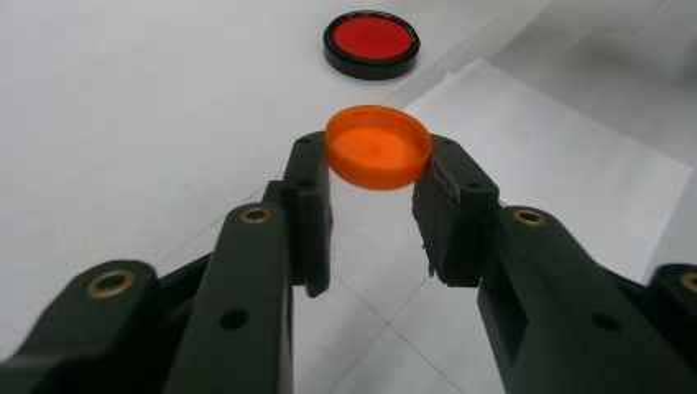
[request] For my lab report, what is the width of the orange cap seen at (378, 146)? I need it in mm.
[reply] 32 millimeters
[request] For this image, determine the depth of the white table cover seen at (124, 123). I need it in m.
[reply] 0.209 meters
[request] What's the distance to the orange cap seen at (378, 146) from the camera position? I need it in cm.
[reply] 11.3 centimeters
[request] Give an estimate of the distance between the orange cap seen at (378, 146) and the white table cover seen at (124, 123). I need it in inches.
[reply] 6.8 inches
